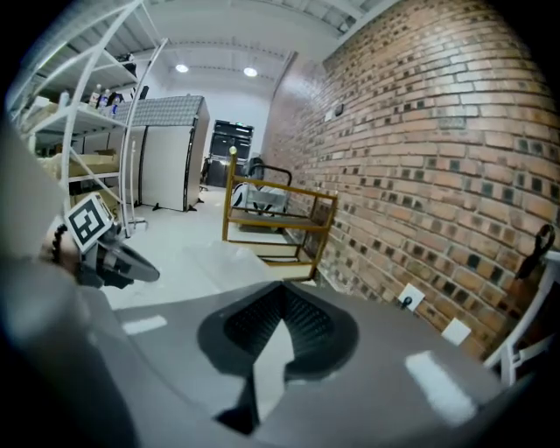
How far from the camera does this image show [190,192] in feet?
6.041

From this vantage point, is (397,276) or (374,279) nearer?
(397,276)

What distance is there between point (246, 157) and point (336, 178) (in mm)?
5276

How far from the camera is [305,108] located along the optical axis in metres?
1.445

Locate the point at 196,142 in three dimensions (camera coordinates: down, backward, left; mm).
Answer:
(-1165, -1621, 1294)

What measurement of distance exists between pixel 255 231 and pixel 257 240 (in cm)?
24.7

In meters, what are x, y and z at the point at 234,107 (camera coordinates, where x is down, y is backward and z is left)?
(-4.746, -4.411, 2.038)

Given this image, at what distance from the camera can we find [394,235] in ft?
1.580

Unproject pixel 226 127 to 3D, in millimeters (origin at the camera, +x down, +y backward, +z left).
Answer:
(-3852, -4631, 2344)

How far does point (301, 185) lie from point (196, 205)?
203.7 cm

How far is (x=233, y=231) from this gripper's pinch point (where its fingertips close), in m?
1.604

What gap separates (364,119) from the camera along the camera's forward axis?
0.632 m

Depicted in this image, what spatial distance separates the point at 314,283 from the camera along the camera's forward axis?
37.38 inches

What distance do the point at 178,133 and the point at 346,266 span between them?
2.464 meters

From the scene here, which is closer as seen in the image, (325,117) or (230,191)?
(230,191)

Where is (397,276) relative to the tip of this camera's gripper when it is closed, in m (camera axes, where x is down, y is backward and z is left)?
(0.193, -0.325, -0.499)

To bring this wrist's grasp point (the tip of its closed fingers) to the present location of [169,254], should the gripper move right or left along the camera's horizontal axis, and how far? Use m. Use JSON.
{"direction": "left", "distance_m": 0.900}

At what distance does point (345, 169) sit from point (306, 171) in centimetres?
55.6

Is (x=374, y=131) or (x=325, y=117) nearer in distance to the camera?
(x=374, y=131)

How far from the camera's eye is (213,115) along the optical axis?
433.3 cm

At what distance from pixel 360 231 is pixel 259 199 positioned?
114.3 centimetres

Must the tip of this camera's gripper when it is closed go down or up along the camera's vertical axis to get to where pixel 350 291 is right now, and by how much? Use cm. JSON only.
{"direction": "down", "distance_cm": 36.4}

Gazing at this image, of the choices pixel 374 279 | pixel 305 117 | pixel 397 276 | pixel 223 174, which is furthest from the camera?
pixel 223 174

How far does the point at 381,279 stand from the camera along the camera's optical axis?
500 millimetres

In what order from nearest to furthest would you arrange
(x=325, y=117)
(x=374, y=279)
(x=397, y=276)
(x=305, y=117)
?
(x=397, y=276) → (x=374, y=279) → (x=325, y=117) → (x=305, y=117)

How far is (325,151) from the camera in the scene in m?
1.030

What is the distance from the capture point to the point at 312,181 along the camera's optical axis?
118.5 cm
